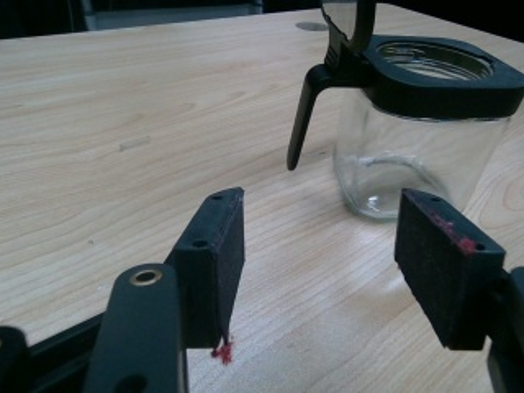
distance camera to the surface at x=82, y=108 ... 0.290 m
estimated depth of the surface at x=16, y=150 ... 0.243 m
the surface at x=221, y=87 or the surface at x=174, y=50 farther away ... the surface at x=174, y=50
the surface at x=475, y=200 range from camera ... 0.215 m
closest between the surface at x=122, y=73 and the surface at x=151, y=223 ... the surface at x=151, y=223
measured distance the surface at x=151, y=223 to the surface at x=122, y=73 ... 0.217 m
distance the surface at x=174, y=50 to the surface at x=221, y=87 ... 0.115 m
